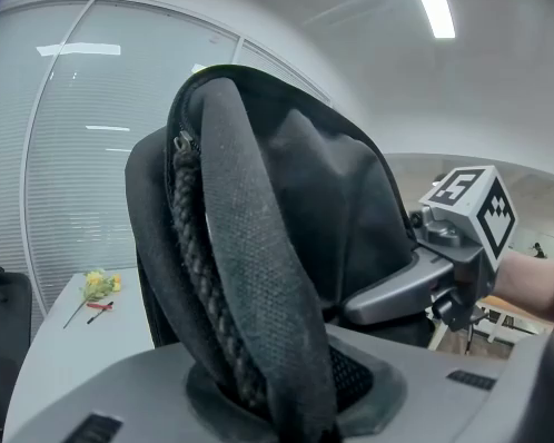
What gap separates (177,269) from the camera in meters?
0.071

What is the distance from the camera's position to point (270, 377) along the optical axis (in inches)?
1.87

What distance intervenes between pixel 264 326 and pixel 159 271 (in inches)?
2.18

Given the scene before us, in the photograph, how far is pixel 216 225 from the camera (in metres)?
0.064

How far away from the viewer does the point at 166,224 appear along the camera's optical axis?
0.255 ft

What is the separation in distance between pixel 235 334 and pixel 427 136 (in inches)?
110.73

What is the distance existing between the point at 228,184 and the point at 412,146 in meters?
2.722

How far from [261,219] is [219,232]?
17 mm

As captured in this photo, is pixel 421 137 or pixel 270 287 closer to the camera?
pixel 270 287

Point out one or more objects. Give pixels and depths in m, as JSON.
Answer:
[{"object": "padded shoulder strap", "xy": [251, 281], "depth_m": 0.057}]

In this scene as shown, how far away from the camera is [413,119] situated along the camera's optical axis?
1.754m

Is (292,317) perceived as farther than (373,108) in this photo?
No

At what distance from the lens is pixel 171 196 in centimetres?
8.0

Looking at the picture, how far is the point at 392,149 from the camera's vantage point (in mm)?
2010

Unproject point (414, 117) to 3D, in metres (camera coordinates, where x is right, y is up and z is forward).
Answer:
(1.850, 1.508, 1.739)

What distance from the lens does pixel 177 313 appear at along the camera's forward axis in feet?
0.207

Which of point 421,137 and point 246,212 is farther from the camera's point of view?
point 421,137

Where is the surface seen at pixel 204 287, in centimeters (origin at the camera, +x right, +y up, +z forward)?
(-3.1, -2.7, 6.4)
